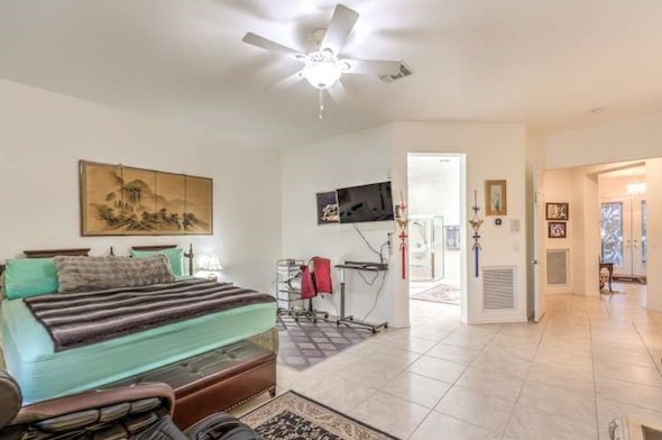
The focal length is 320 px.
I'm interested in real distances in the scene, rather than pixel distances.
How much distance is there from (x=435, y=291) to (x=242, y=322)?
550 cm

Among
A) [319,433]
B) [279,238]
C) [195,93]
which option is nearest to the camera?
[319,433]

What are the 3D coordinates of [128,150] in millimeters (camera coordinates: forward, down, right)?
(4268, -885, -2595)

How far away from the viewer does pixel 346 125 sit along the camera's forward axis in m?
4.76

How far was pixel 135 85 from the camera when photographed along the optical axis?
3.47m

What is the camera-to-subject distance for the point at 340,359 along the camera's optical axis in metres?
3.44

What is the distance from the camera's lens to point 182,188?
15.7 ft

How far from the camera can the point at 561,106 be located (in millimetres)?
3990

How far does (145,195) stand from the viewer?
14.4ft

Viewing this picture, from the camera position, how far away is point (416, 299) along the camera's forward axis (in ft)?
21.3

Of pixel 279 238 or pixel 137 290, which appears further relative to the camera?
pixel 279 238

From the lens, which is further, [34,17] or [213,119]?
[213,119]

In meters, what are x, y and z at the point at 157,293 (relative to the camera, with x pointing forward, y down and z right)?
(3.06, 0.68, -1.60)

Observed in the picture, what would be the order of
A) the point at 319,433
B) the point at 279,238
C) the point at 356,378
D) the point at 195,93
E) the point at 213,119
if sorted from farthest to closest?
the point at 279,238
the point at 213,119
the point at 195,93
the point at 356,378
the point at 319,433

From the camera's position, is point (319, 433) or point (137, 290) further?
point (137, 290)

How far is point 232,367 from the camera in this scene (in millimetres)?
2392

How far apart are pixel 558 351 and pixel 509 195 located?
2.18 meters

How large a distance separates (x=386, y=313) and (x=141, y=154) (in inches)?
158

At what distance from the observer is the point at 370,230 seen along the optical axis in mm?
4938

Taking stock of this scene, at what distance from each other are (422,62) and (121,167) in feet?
12.3

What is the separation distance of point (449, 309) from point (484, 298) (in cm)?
103

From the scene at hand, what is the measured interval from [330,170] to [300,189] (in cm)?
78

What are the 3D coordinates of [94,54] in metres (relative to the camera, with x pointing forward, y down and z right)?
(2.86, -1.42, -2.02)
